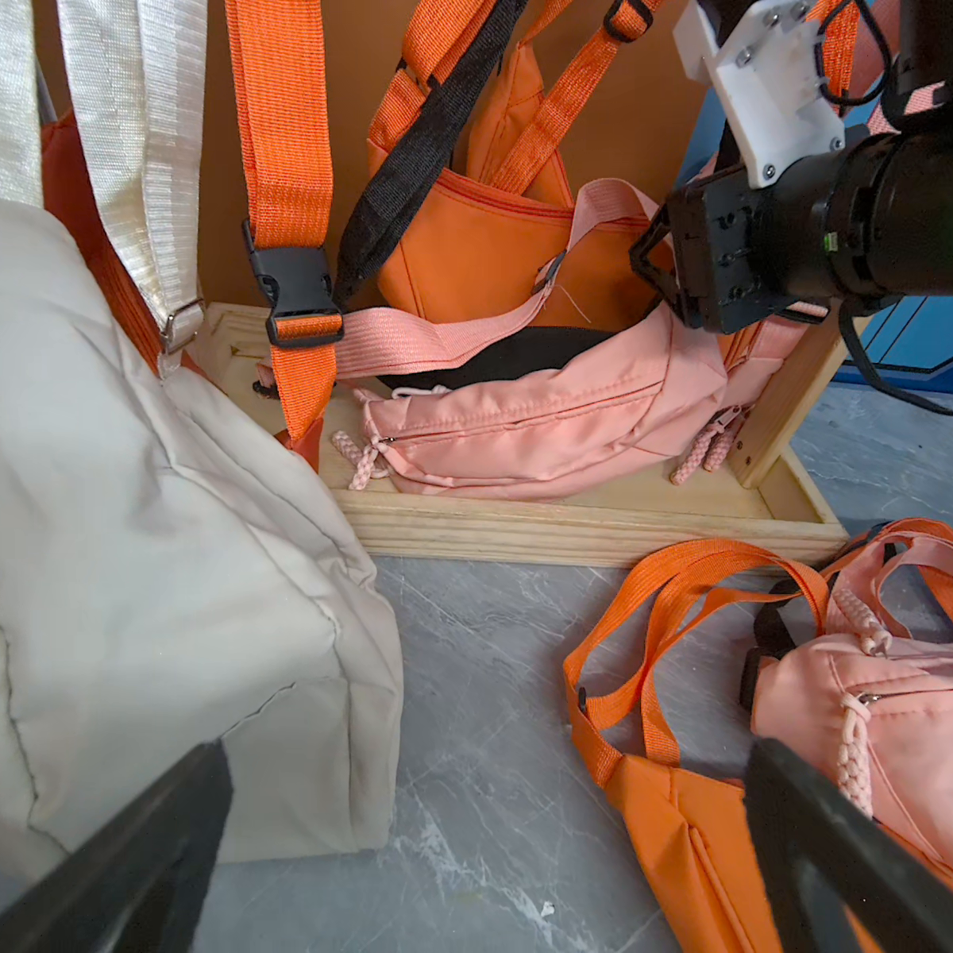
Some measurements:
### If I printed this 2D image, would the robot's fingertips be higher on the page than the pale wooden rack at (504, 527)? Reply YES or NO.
NO

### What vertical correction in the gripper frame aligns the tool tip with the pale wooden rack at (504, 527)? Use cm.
Down by 13.2 centimetres

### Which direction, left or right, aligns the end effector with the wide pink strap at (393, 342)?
Left

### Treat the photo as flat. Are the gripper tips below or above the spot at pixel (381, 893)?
Above

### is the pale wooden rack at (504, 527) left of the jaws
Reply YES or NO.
NO

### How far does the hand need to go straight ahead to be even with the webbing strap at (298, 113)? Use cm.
24.1 centimetres

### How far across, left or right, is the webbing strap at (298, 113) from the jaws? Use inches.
Left by 3.7 inches

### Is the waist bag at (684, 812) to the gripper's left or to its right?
Right

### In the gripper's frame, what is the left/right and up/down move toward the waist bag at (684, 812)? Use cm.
Right by 10.0 centimetres; down by 18.4 centimetres

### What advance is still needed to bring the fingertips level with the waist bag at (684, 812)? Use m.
0.108 metres

